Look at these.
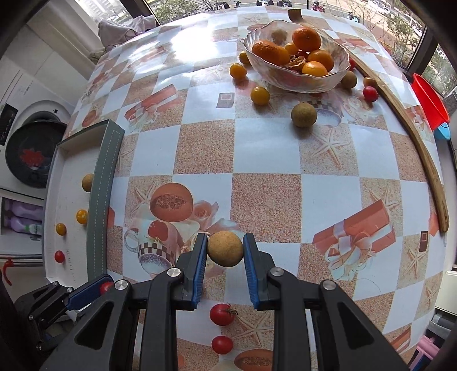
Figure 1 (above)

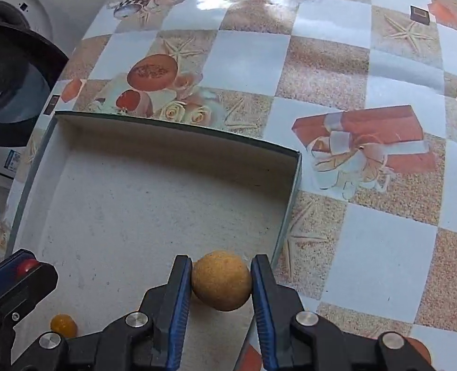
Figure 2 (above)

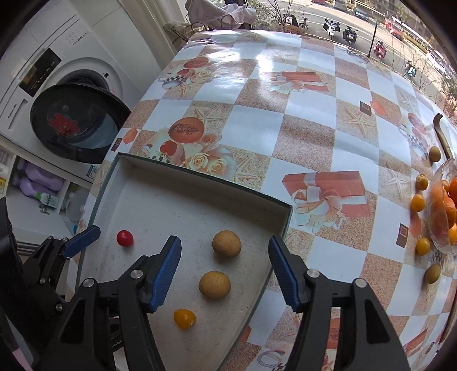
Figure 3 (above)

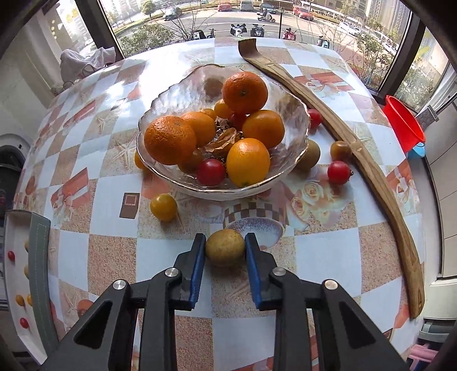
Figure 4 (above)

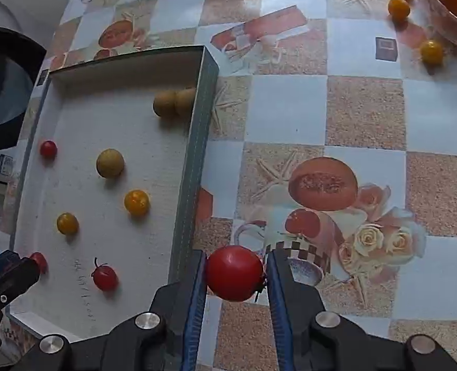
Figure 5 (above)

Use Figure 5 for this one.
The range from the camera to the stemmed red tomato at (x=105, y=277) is 25.6 cm.
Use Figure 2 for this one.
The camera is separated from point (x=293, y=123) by 19.6 cm.
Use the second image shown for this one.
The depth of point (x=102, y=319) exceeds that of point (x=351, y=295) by 3.1 cm.
